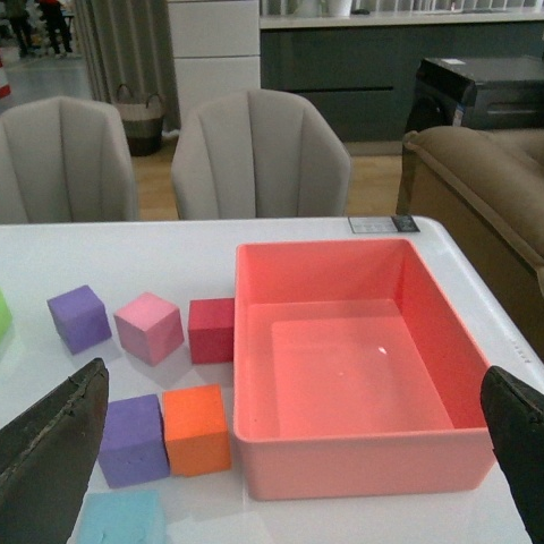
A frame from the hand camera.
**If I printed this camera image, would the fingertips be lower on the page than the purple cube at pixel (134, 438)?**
no

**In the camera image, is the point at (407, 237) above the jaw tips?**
yes

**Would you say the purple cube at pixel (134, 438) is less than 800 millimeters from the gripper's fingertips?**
yes

